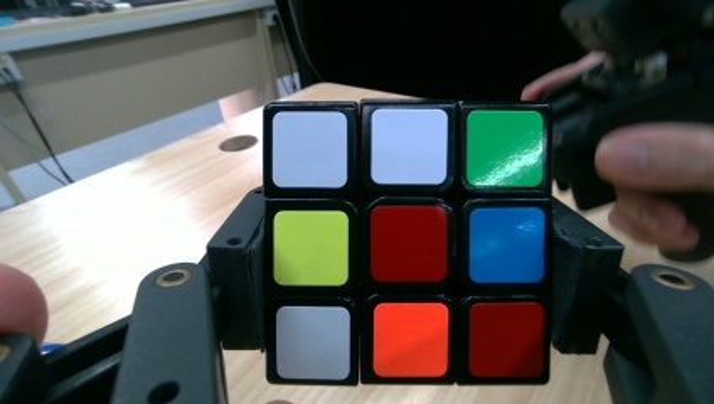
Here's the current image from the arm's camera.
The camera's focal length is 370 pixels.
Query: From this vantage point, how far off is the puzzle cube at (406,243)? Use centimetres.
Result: Approximately 7.7 centimetres.
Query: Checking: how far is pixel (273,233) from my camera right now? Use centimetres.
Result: Approximately 7.9 centimetres.
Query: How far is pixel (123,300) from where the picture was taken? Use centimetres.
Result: About 25.5 centimetres.
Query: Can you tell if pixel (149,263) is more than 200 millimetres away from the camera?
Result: yes
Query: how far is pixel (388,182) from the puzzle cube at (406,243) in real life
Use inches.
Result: I get 0.5 inches.
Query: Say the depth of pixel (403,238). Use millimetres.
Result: Pixel (403,238) sits about 77 millimetres away.
